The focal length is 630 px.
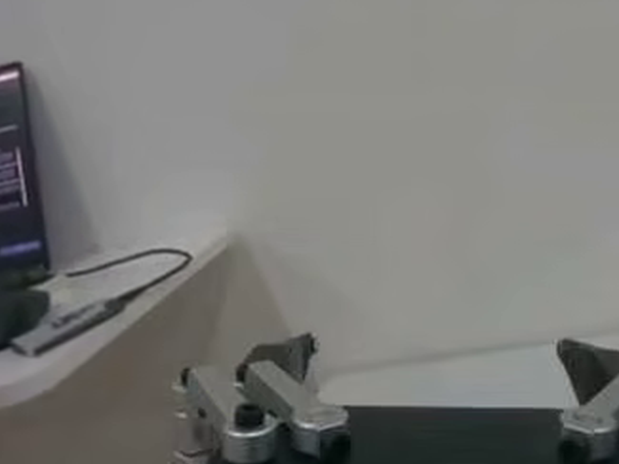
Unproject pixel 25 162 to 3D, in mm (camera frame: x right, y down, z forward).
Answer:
(-338, -86, 820)

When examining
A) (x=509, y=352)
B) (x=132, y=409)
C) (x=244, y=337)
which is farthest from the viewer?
(x=132, y=409)

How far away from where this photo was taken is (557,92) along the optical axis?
2.084 feet

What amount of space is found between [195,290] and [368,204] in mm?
254

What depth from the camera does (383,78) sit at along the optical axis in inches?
27.25

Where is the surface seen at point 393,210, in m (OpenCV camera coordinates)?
(0.099, -0.026, 0.725)

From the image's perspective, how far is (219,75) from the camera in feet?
2.47

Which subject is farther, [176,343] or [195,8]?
[176,343]

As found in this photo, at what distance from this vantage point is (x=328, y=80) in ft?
2.34

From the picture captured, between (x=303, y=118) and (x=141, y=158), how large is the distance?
216 millimetres

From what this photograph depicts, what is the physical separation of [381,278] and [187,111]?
0.31 m

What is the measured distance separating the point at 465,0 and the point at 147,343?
0.59 m

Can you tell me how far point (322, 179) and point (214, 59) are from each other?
189 millimetres

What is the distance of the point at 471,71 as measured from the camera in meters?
0.66

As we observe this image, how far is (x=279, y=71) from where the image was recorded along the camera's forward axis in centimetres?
73.0

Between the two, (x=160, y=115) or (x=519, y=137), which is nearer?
(x=519, y=137)

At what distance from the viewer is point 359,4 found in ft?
2.24

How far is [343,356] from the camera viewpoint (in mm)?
790

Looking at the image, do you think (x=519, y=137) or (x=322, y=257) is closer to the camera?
(x=519, y=137)

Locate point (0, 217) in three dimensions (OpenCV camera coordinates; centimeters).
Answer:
(-36.7, -1.9, 82.6)

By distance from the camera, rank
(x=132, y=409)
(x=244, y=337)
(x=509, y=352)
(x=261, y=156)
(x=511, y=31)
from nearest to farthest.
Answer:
(x=511, y=31), (x=509, y=352), (x=261, y=156), (x=244, y=337), (x=132, y=409)

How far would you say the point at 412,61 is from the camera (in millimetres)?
677

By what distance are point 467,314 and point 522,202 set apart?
0.489ft
